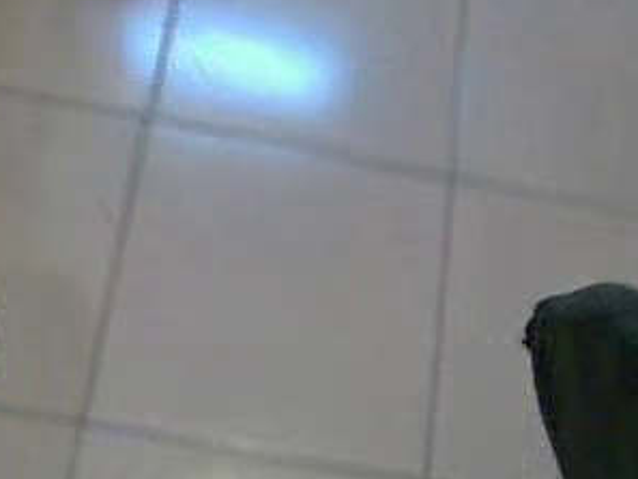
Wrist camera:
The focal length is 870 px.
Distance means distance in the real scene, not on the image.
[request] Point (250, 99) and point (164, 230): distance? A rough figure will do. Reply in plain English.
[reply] Straight line: 16 cm.
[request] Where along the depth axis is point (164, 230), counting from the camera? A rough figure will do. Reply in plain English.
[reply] About 80 cm from the camera.
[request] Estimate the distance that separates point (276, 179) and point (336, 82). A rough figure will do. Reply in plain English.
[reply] roughly 12 cm
